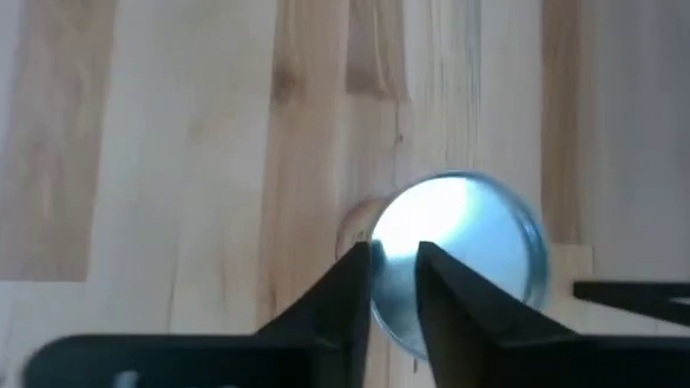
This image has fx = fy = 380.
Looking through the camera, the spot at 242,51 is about 206 millimeters away.
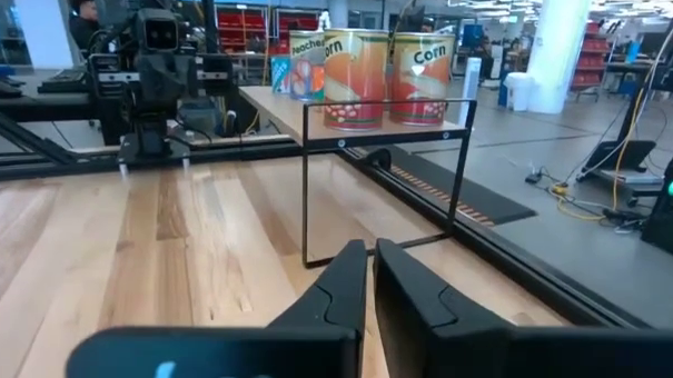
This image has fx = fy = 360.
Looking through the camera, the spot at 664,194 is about 2152 millimeters away.
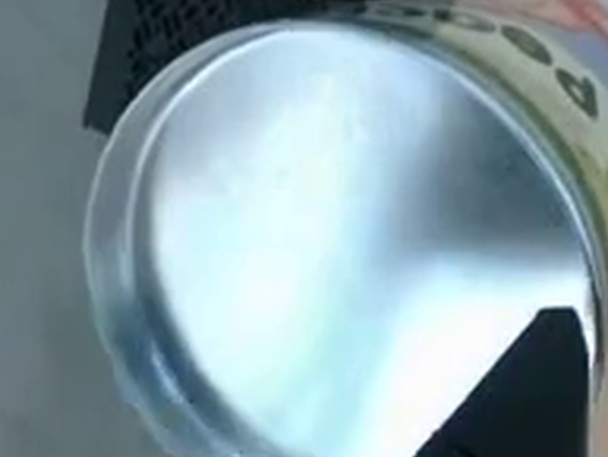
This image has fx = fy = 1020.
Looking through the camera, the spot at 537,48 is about 136 millimeters away.
